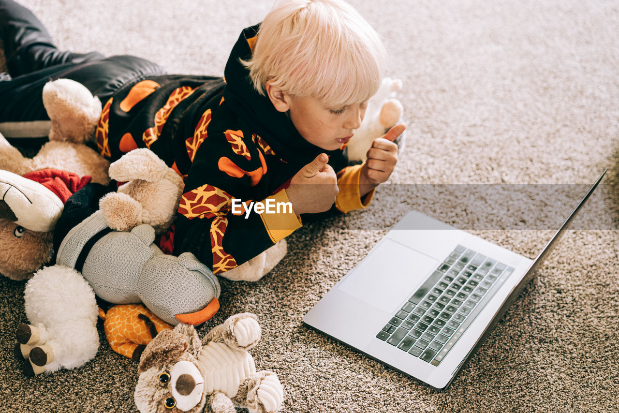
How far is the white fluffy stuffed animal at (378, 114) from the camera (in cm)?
95.9
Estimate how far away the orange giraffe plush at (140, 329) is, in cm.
69.0
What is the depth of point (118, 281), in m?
0.692
